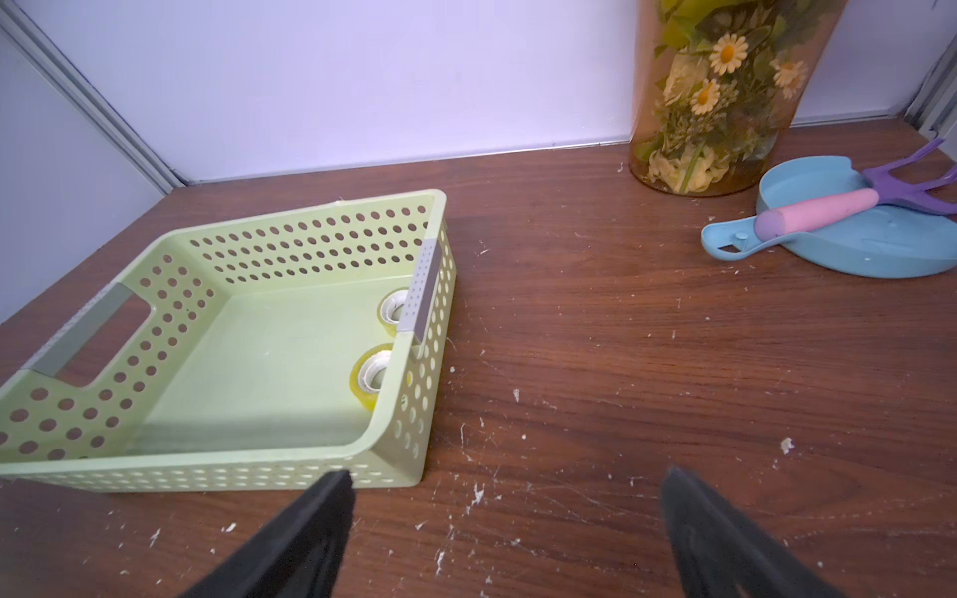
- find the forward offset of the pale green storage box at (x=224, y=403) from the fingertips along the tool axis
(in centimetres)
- Around 16.4 centimetres
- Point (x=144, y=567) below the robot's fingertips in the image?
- Yes
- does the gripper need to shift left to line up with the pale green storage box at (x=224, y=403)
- Yes
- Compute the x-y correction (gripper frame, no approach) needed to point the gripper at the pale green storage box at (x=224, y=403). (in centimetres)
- Left: 24.7 centimetres, down: 12.1 centimetres
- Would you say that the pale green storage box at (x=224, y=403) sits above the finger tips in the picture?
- Yes
